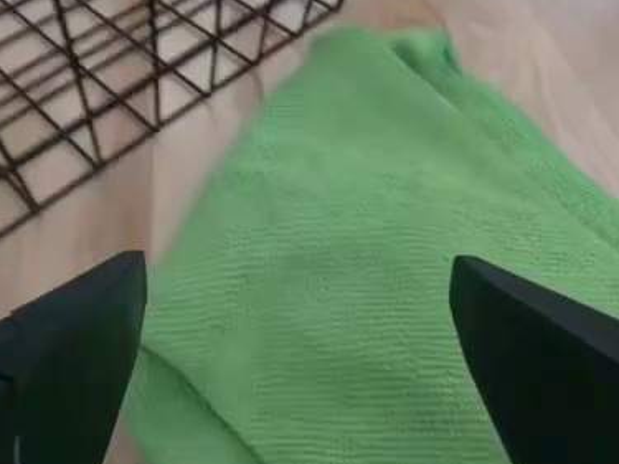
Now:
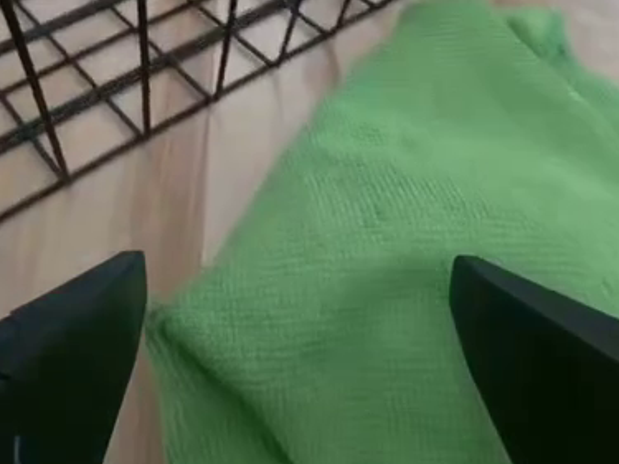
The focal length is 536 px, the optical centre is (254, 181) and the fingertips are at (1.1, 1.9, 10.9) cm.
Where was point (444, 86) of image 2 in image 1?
[342, 107]
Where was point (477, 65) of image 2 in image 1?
[369, 86]
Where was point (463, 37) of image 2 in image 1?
[357, 63]
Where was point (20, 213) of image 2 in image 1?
[0, 241]
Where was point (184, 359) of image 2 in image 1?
[146, 353]
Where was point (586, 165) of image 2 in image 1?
[458, 163]
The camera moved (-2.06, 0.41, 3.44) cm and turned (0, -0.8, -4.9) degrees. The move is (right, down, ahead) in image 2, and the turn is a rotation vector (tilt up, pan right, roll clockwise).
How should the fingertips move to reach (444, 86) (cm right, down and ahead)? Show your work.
Same point in image 1: (342, 107)
Lens distortion: small
Without the rotation = (342, 107) rotated by (0, 0.8, 4.9) degrees = (356, 115)
Parallax in x = 356 - 444 = -88 px
Pixels from centre = 356 - 254 = 102 px
Depth = (focal length * move right - pixels from centre * move ahead) / parallax = (536 * (-2.06) - 102 * 3.44) / (-88) = (-1104.16 - 350.88) / (-88) = -1455.04 / (-88) = 16.5 cm
Right of the camera = (x - centre x) * depth / focal length = (444 - 254) * 16.5 / 536 = 5.8 cm
Down from the camera = (y - centre y) * depth / focal length = (86 - 181) * 16.5 / 536 = -2.9 cm
From the fingertips = (right, down, depth) - fingertips = (5.8, -2.9, 16.5) - (1.1, 1.9, 10.9) = (4.7, -4.8, 5.6) cm
Between the fingers? no
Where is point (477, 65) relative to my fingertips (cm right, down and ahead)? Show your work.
Same point in image 1: (369, 86)
Lens distortion: small
Without the rotation = (369, 86) rotated by (0, 0.8, 4.9) degrees = (385, 96)
Parallax in x = 385 - 477 = -92 px
Pixels from centre = 385 - 254 = 131 px
Depth = (focal length * move right - pixels from centre * move ahead) / parallax = (536 * (-2.06) - 131 * 3.44) / (-92) = (-1104.16 - 450.64) / (-92) = -1554.8 / (-92) = 16.9 cm
Right of the camera = (x - centre x) * depth / focal length = (477 - 254) * 16.9 / 536 = 7.0 cm
Down from the camera = (y - centre y) * depth / focal length = (65 - 181) * 16.9 / 536 = -3.7 cm
From the fingertips = (right, down, depth) - fingertips = (7.0, -3.7, 16.9) - (1.1, 1.9, 10.9) = (5.9, -5.6, 6.0) cm
Between the fingers? no
